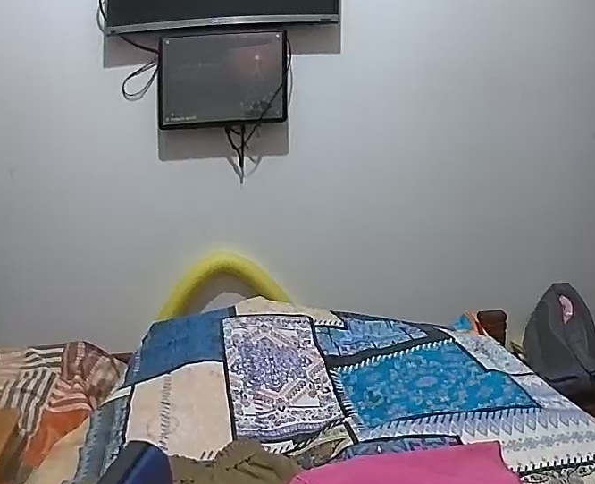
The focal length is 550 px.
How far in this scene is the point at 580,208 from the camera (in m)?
1.906

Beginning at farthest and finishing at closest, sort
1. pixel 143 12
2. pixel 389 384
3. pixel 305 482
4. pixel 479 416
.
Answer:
pixel 143 12 → pixel 389 384 → pixel 479 416 → pixel 305 482

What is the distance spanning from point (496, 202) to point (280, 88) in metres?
0.855

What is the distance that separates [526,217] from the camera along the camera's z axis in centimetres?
188.4

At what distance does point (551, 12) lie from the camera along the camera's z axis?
5.720 feet

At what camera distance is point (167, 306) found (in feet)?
5.791

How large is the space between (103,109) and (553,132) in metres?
1.563

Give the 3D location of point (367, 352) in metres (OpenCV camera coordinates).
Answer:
(0.119, 0.190, 0.925)

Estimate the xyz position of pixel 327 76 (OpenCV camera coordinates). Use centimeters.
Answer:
(8.3, -53.1, 171.3)

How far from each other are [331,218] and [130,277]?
0.691m

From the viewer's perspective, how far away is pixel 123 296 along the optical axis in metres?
1.760

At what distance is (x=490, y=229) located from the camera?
1.877 m

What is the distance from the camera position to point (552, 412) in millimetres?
657

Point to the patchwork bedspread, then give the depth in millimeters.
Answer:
(398, 386), 794 millimeters

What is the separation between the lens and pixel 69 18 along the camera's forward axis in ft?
5.179

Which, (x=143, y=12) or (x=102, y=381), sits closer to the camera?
(x=102, y=381)

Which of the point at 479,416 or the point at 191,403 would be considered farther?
the point at 191,403

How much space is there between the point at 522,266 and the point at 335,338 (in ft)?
3.941
